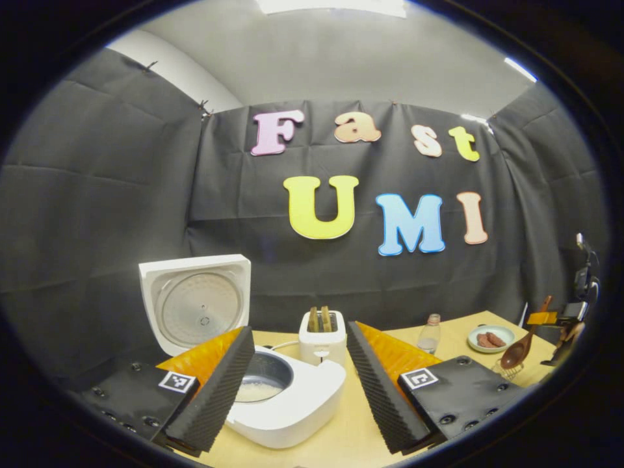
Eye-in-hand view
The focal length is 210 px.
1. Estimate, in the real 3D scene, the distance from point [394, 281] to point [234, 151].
Best guess: 111.3 cm.
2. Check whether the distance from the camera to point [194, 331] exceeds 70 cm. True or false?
False.
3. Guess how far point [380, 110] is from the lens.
Around 99.1 cm.
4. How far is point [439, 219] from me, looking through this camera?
89.6 cm or so.
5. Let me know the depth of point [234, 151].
Its depth is about 99.6 cm.
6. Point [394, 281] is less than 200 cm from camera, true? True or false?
True.
